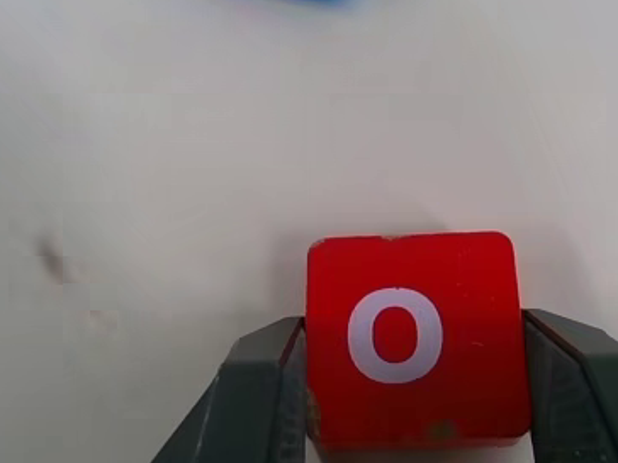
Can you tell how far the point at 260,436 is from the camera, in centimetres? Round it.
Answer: The camera is 7 centimetres from the point at 260,436.
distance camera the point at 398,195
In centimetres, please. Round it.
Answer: That's 12 centimetres.
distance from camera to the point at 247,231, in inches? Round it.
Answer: About 5 inches from the camera.
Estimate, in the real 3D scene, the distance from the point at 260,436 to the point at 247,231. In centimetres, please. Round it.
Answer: approx 5 centimetres
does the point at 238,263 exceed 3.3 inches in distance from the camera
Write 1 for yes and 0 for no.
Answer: 1
